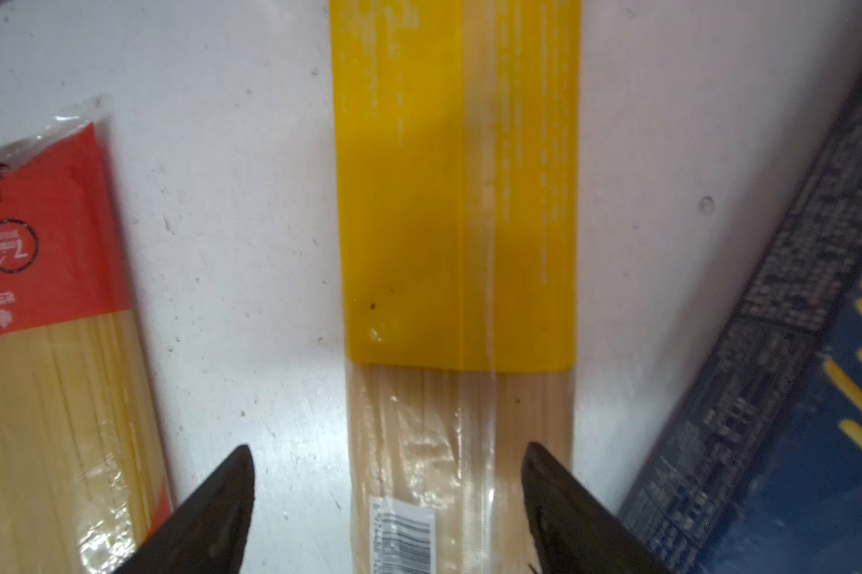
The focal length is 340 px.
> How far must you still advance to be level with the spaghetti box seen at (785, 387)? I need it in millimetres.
8 mm.
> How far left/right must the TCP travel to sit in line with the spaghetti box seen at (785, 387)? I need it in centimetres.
About 11.3 cm right, I think.
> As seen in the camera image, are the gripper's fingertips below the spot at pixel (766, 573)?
No.
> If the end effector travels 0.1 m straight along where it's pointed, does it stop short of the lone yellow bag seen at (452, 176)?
No.
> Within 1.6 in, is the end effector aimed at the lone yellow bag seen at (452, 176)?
No.
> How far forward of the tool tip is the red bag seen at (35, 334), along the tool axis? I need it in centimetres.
That'd be 5.4 cm.
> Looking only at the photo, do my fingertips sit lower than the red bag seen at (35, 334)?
Yes.
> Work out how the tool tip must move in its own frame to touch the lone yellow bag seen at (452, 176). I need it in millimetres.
Go 24 mm right, 63 mm up and 49 mm forward.
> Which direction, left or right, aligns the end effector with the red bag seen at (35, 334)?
It's left for the red bag seen at (35, 334).
